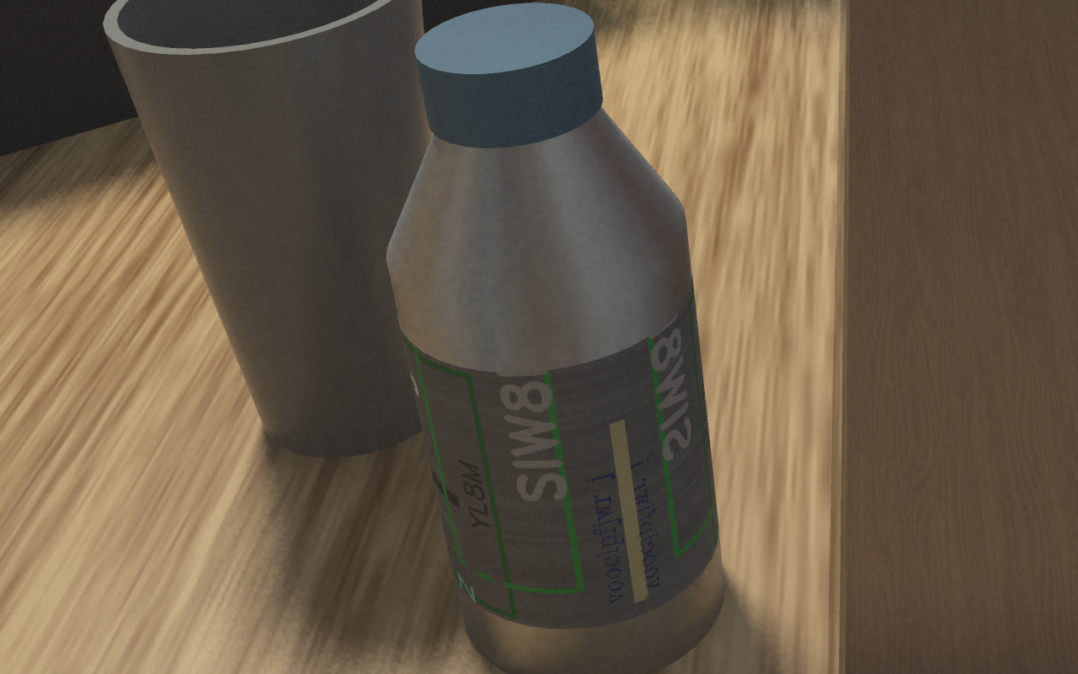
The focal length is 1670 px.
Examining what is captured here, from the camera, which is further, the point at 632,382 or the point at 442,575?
the point at 442,575

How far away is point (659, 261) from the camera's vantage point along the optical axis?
0.280 meters

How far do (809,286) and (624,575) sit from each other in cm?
14.9

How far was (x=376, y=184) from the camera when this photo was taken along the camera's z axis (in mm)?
357

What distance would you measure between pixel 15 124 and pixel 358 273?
10.26 inches

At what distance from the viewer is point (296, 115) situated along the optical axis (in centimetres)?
34.0

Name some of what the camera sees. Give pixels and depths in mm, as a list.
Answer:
- cup (291, 193): 350 mm

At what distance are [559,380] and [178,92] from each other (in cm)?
11.2

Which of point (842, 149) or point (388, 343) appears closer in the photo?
point (388, 343)

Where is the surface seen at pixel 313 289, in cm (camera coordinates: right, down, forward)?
(-4.9, -1.0, 36.5)

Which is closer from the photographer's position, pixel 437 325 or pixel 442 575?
pixel 437 325

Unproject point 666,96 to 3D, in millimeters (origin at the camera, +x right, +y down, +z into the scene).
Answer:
(42, -78, 544)

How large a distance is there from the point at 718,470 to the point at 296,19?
0.144 metres

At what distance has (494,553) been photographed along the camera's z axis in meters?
0.305

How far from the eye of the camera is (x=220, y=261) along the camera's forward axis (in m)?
0.367

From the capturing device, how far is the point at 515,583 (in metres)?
0.307

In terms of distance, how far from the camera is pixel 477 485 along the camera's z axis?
0.298m

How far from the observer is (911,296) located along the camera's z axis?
7.004 ft
